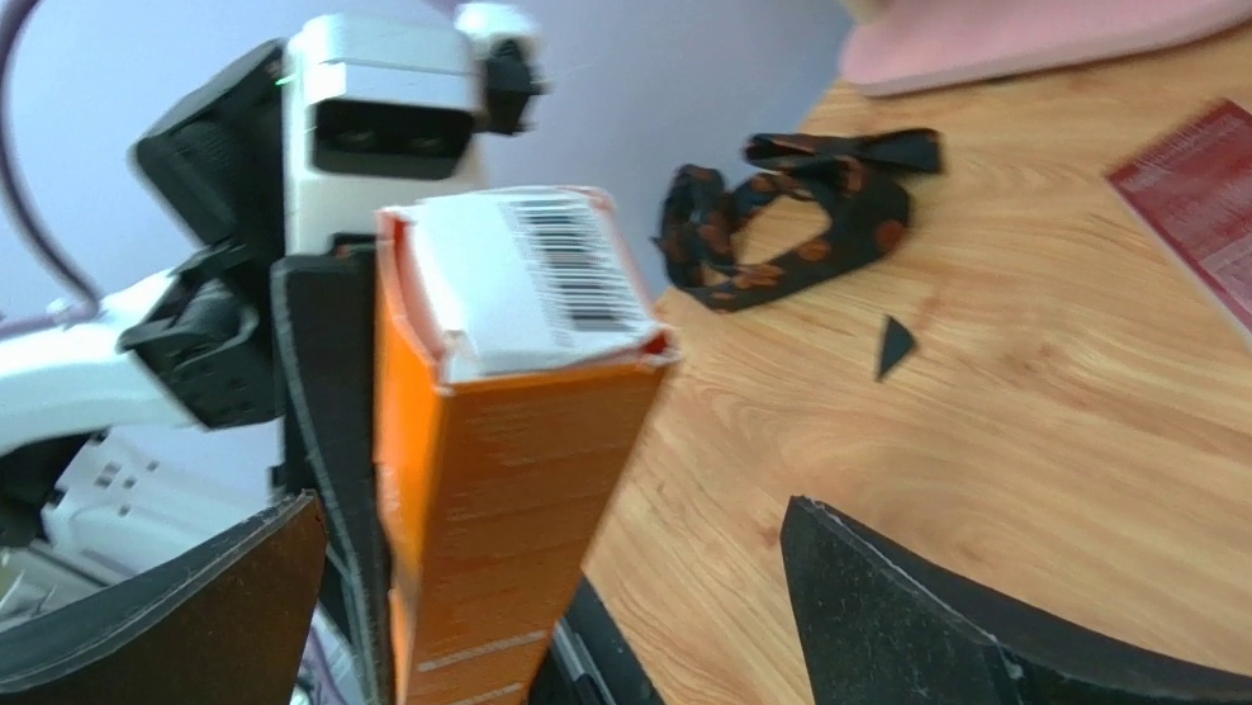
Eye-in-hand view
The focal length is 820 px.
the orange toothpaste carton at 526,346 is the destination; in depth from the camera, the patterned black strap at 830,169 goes closer
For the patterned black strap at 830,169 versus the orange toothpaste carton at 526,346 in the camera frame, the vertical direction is up.
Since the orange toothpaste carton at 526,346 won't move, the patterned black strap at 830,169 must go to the left in the image to meet it.
